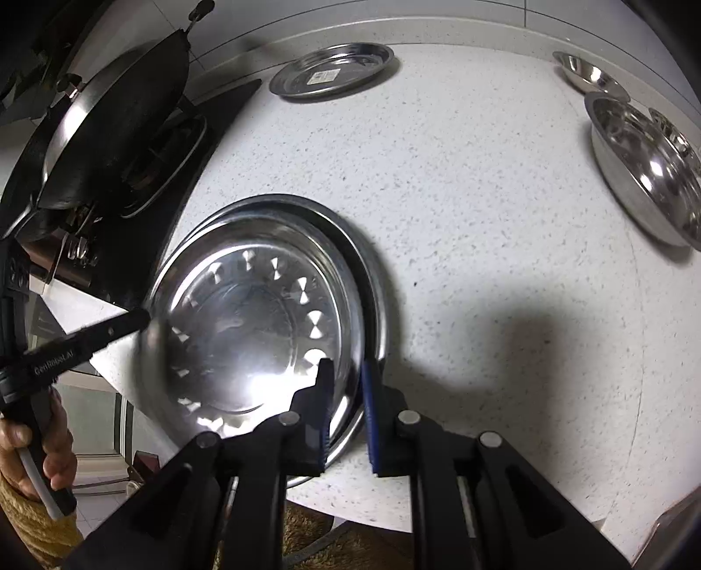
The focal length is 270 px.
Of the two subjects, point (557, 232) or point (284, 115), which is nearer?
point (557, 232)

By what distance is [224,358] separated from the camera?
0.16m

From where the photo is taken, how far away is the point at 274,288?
16.3 centimetres

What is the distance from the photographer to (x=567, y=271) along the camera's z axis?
0.13 m

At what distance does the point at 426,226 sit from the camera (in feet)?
0.55

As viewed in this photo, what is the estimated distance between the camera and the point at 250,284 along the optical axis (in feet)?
0.55

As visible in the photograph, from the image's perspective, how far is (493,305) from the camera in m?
0.14

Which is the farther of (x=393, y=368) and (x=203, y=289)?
(x=203, y=289)

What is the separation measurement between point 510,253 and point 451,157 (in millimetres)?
91

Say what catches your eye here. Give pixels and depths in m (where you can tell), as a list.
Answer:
- counter (482,219): 0.159 m
- steel plate (263,325): 0.160 m
- wok (118,127)

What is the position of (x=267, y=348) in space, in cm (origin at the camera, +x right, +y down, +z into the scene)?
(-4.9, 3.3, 15.6)

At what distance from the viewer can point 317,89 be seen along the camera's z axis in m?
0.24

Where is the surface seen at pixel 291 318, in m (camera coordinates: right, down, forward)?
(-0.033, 0.014, 0.155)

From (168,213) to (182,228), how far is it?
0.04 meters

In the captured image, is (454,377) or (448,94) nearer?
(454,377)

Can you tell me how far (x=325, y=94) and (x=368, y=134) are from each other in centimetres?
10.9

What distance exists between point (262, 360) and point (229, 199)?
6.44 inches

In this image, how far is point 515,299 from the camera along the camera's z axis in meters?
0.14
